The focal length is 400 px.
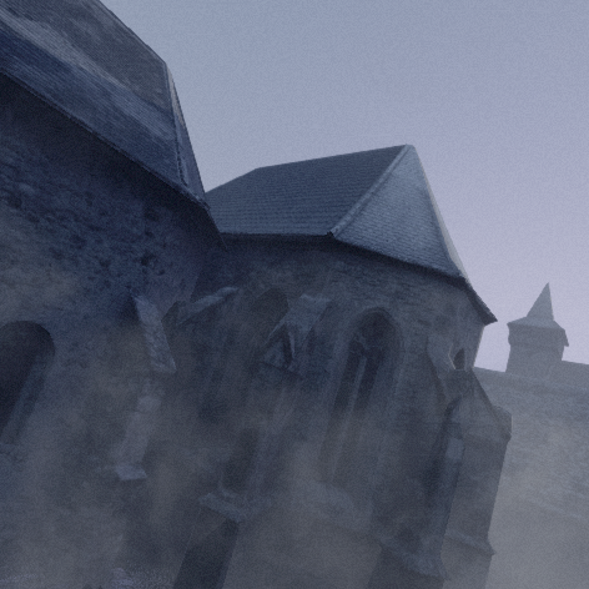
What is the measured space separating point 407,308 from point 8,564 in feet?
27.1

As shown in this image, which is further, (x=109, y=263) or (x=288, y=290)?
(x=288, y=290)

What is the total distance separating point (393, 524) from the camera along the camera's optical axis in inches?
273

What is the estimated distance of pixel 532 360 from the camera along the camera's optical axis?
33.2m

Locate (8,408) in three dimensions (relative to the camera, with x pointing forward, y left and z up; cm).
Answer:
(659, 465, -187)

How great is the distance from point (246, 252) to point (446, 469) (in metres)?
6.55

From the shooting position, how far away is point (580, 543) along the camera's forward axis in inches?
573

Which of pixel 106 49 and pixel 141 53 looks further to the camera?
pixel 141 53

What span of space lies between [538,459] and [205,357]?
663 inches

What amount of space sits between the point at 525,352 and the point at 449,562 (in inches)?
1182

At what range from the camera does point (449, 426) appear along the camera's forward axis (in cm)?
675

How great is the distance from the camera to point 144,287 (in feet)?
26.0

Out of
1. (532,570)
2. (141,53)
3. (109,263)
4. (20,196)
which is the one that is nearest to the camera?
(20,196)

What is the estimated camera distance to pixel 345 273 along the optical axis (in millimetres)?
8230

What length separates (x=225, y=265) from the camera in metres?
10.5

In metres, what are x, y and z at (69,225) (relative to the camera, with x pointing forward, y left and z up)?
(6.84, 3.76, 1.15)

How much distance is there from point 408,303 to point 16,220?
6.97 meters

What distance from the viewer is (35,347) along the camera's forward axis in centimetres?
680

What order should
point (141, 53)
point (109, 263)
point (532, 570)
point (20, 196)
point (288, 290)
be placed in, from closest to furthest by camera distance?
point (20, 196)
point (109, 263)
point (288, 290)
point (141, 53)
point (532, 570)

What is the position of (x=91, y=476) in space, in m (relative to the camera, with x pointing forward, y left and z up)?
(6.74, 3.40, -3.07)

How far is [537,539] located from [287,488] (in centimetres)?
1411

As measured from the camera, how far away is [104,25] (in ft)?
31.8

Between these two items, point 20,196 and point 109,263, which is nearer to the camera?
point 20,196
